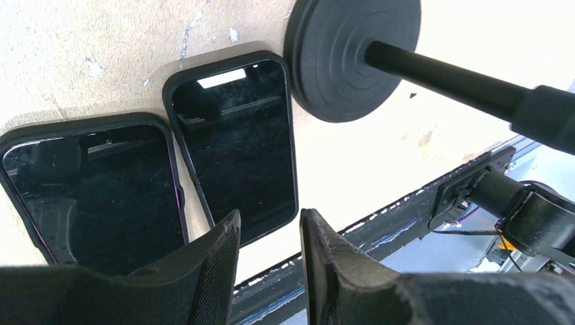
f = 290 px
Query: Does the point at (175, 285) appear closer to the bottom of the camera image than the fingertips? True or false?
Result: true
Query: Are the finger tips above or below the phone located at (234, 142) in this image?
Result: below
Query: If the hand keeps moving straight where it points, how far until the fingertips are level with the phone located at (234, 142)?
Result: 5.6 centimetres
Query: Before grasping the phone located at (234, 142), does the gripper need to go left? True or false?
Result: true
